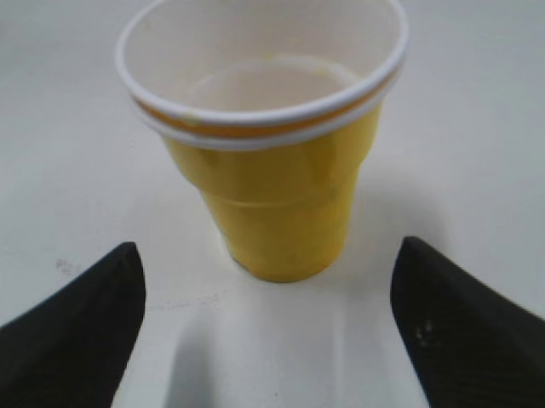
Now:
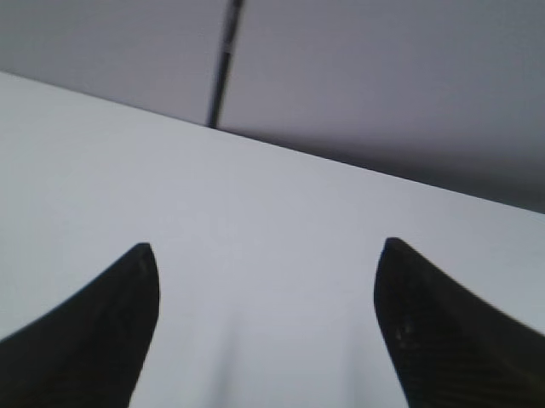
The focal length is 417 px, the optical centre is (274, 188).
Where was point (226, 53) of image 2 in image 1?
out of view
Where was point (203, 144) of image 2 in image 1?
out of view
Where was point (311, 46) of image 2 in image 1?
out of view
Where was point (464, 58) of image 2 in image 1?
out of view
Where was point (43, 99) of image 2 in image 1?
out of view
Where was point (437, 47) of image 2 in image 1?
out of view
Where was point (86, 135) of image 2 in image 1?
out of view
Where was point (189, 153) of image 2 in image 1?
out of view
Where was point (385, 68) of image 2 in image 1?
out of view
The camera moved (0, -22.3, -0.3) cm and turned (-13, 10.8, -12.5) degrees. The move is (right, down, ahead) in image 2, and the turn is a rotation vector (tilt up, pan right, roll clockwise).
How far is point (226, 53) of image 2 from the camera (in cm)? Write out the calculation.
Same point in image 1: out of view, so can't triangulate
Depth ≈ 26.7 cm
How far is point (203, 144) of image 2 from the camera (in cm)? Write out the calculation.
Same point in image 1: out of view, so can't triangulate
Depth ≈ 28.5 cm
